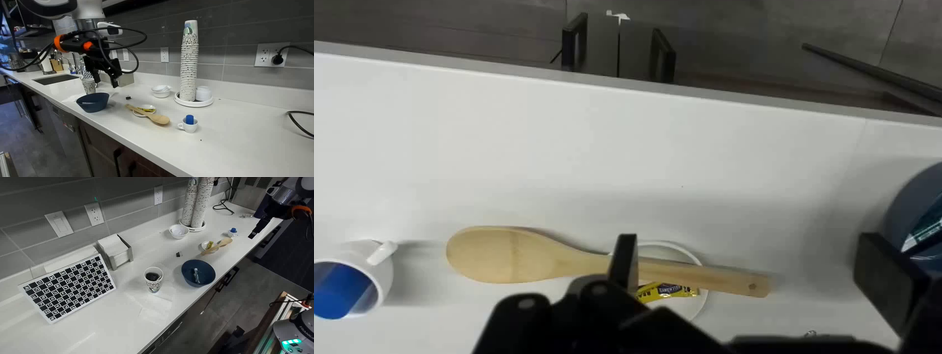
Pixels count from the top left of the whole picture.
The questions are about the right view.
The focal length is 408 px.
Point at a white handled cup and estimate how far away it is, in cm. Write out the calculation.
Position in the image: (382, 273)
Edge pixels: (356, 240), (356, 315)
Span in pixels = 315 - 240 = 75 px
Actual span ≈ 6.3 cm
Distance from the camera = focal length × actual span / span in pixels = 408 × 6.3 / 75 = 34.3 cm
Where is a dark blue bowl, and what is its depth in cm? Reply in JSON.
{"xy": [920, 198], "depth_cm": 36.6}
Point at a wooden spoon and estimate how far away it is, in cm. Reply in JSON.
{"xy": [558, 262], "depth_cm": 36.6}
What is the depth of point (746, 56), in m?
1.165
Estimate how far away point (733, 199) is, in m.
0.386
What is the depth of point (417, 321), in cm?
41.6
